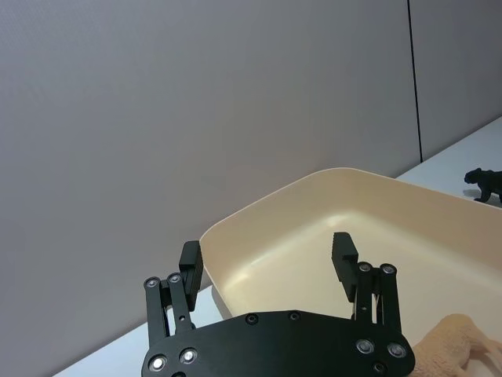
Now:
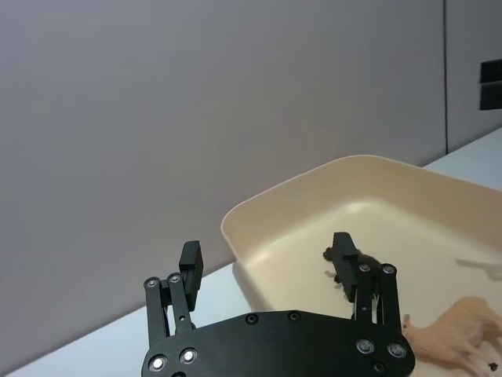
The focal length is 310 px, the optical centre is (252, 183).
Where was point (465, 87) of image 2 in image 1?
[435, 97]
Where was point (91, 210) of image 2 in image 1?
[53, 238]
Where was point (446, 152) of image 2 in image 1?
[420, 161]
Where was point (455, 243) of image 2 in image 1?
[436, 255]
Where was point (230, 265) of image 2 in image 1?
[210, 288]
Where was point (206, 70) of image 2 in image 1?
[176, 84]
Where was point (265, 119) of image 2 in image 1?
[240, 134]
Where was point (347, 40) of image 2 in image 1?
[320, 52]
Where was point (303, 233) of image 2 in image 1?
[283, 250]
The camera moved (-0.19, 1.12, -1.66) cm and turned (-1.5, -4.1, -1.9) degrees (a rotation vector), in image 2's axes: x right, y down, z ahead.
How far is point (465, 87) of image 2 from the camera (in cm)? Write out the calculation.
Match in image 1: (435, 97)
Lens distortion: small
With the camera's turn undone = (435, 97) rotated by (1.5, 4.1, 1.9) degrees = (471, 91)
Shift in x = 471 - 465 = 6 px, too small to triangulate
Estimated depth ~ 53.4 cm
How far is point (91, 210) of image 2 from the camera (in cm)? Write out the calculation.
Match in image 1: (53, 238)
Lens distortion: small
With the camera's turn undone = (53, 238) rotated by (1.5, 4.1, 1.9) degrees = (82, 222)
Shift in y = 222 - 210 = 12 px
Pixels from centre = 222 - 183 = 39 px
Depth = (focal length * move down - pixels from centre * move ahead) / shift = (310 * 1.12 - 39 * (-1.66)) / 12 = (347.2 - (-64.74)) / 12 = 411.94 / 12 = 34.3 cm
